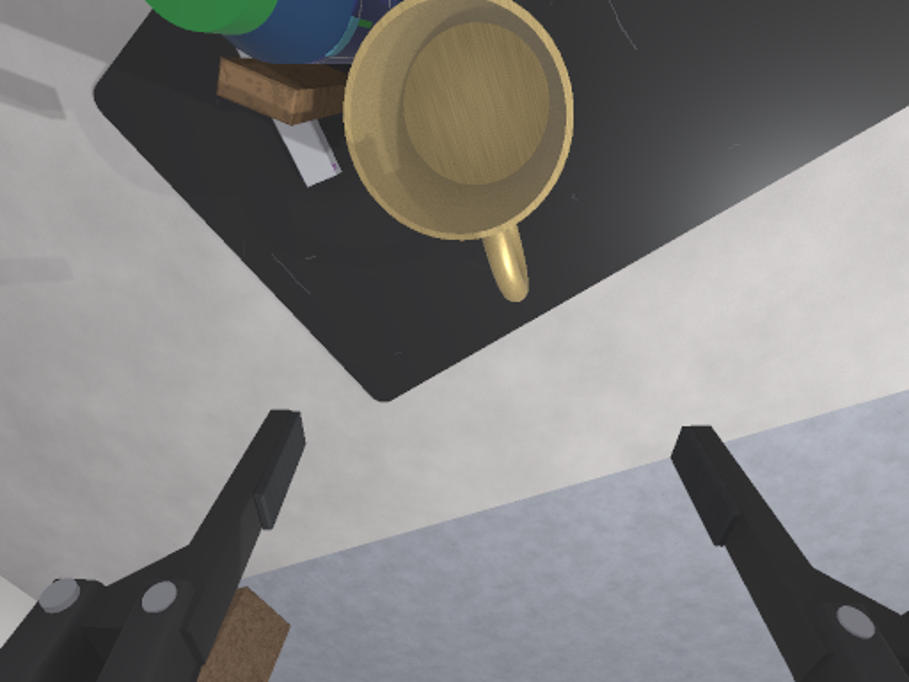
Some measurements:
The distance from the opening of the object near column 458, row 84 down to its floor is 7.1cm.
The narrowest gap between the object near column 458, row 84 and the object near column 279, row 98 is 1.5cm.
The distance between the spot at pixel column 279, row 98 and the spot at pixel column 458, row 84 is 8.5cm.
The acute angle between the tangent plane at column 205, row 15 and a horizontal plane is 0 deg.
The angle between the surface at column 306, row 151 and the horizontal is 0 deg.
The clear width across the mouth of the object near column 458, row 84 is 6.7cm.
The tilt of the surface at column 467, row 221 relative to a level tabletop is 89 deg.
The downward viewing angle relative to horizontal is 59 deg.
